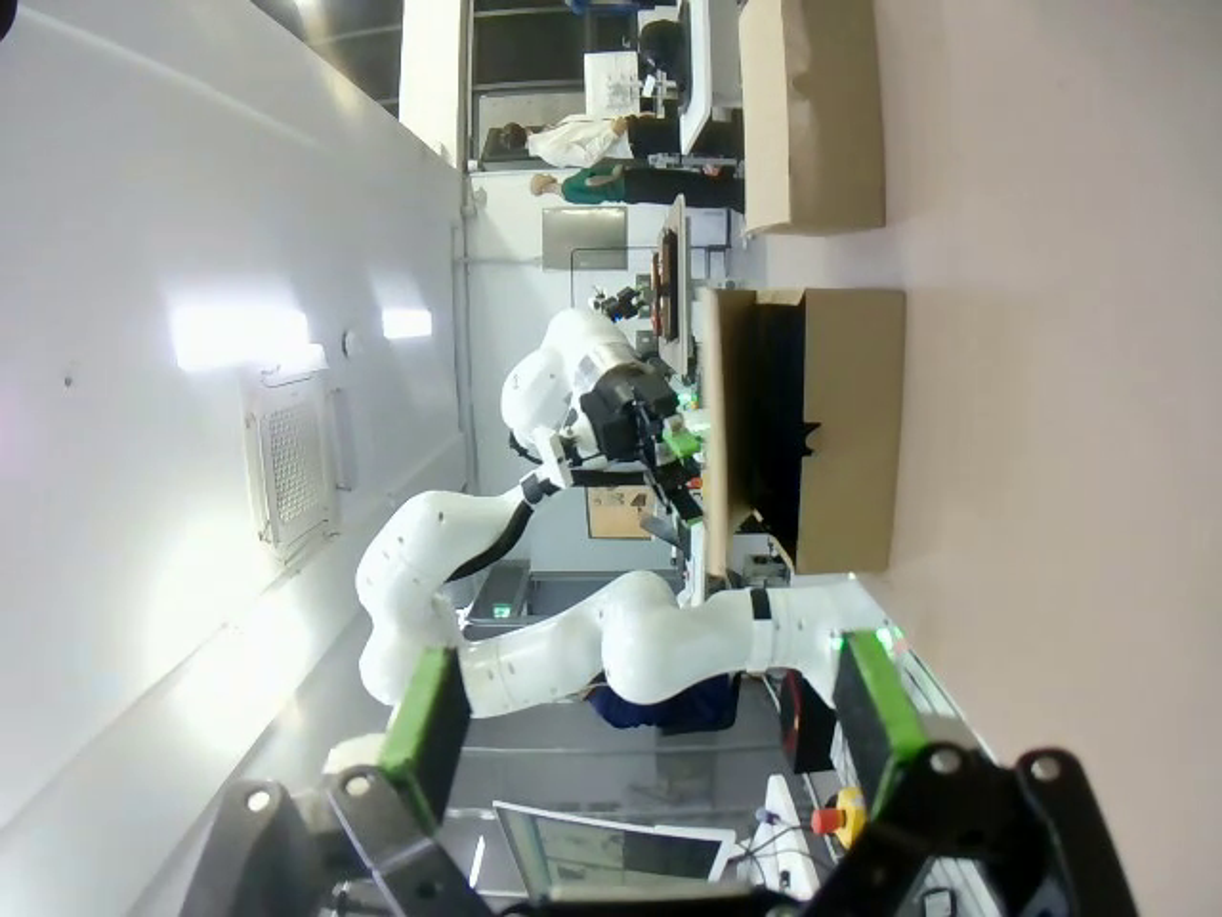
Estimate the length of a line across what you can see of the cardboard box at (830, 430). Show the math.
True size ~ 16.2 cm
Endpoints: (711, 432), (900, 429)
Size in the image = sqrt((900 - 711)**2 + (432 - 429)**2) = 189 px
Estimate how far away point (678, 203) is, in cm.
225.3
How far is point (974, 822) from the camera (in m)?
0.085
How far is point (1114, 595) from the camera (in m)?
0.265
